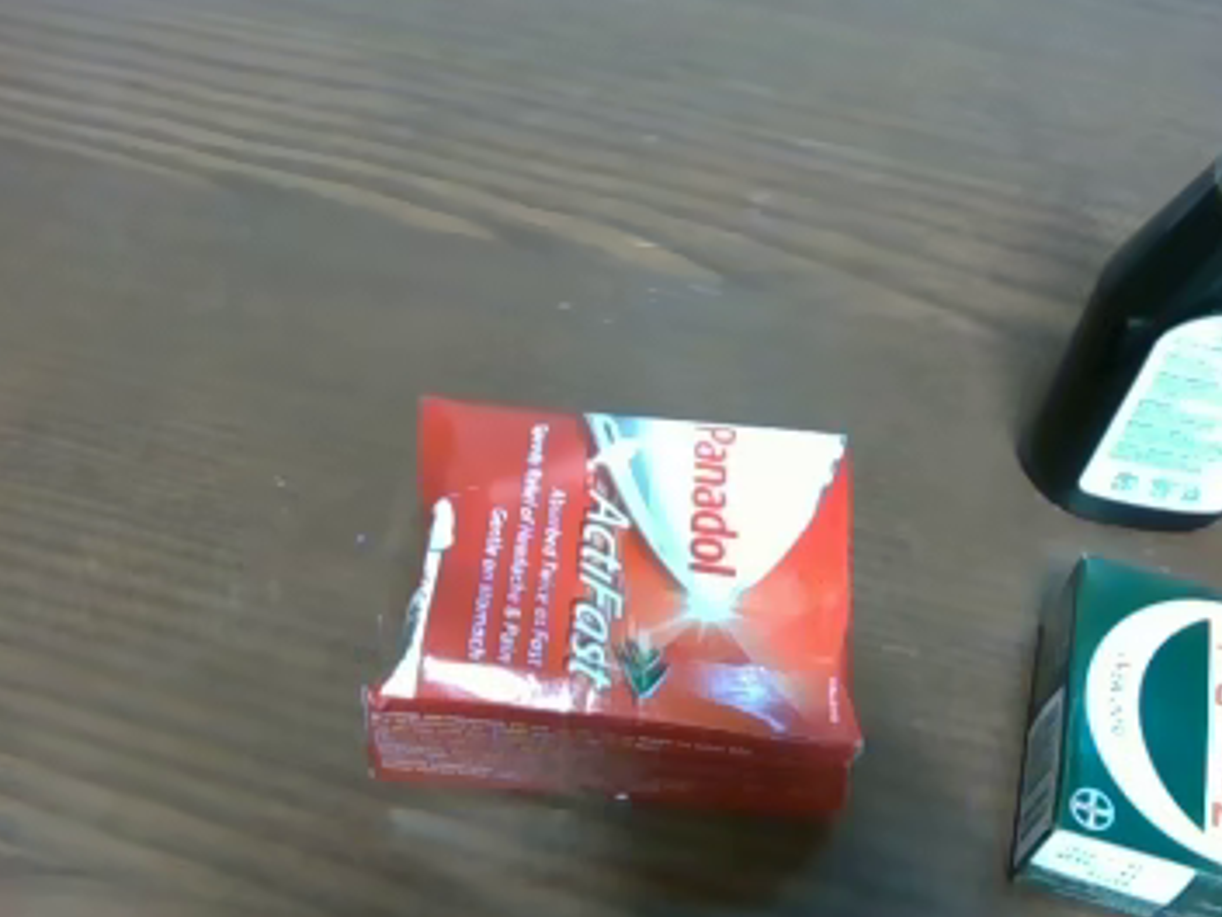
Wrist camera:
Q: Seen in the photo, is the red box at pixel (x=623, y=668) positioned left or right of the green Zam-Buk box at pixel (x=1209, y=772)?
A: Left.
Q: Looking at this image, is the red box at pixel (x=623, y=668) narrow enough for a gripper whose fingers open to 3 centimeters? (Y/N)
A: N.
